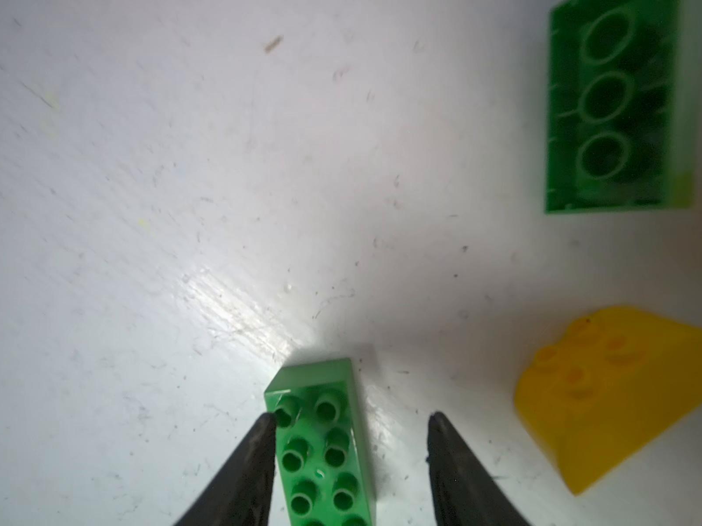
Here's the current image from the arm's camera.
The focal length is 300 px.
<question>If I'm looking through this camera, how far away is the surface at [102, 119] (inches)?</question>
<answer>4.8</answer>
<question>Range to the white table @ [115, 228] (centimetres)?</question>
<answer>12.7</answer>
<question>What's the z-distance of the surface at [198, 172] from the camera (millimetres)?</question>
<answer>120</answer>
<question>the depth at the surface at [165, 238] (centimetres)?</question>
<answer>12.5</answer>
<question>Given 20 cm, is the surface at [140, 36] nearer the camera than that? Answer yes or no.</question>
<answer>yes</answer>
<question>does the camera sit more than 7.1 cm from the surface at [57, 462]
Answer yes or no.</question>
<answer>yes</answer>
